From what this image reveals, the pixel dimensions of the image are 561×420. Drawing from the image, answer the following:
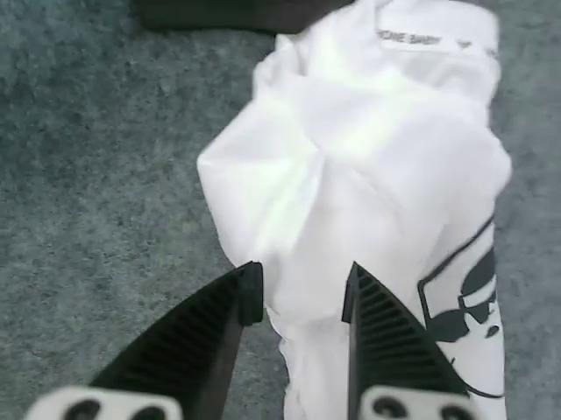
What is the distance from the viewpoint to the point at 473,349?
225 mm

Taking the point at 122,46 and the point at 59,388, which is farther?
the point at 59,388

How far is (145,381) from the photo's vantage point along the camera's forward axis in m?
0.079

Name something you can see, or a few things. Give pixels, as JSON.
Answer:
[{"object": "white shirt", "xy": [351, 158]}]

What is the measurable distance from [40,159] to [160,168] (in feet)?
0.171

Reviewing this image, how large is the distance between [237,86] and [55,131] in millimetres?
83

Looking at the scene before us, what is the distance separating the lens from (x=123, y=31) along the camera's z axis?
167 mm

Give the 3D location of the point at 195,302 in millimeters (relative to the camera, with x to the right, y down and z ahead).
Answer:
(-25, 25, 106)

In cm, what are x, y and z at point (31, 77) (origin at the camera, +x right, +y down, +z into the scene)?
(-10.9, -5.7, 16.7)

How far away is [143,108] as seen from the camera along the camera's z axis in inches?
6.99

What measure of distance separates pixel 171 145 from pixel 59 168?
5.1 cm

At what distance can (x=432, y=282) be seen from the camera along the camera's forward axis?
0.202 metres

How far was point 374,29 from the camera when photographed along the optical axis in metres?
0.163

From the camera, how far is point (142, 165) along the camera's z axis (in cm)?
18.5

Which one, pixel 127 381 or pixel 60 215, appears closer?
pixel 127 381

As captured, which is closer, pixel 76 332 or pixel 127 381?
pixel 127 381

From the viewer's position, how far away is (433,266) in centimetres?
19.5

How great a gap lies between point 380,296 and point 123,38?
147 mm
